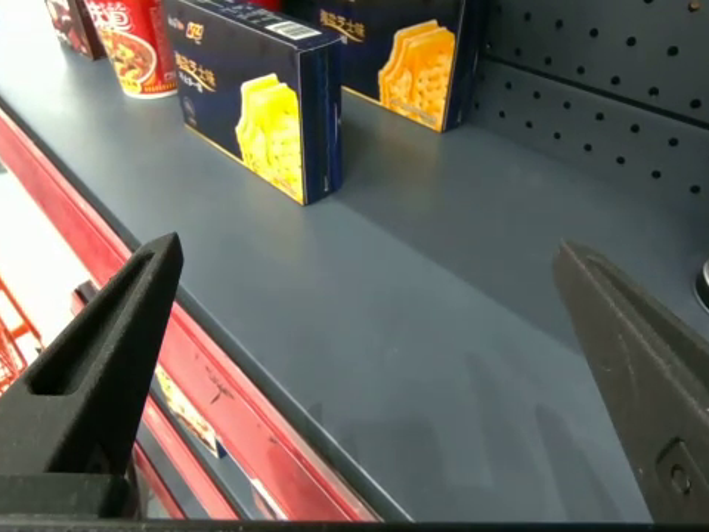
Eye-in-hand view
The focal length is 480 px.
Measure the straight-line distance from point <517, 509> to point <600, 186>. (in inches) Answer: My estimate is 10.3 in.
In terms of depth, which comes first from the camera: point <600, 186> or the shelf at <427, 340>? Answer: Should be the shelf at <427, 340>.
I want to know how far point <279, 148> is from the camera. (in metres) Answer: Maybe 0.339 m.
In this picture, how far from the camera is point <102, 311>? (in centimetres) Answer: Depth: 9.1 cm.
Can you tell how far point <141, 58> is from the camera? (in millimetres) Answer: Roughly 432 mm from the viewpoint.
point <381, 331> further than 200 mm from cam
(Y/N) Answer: Y
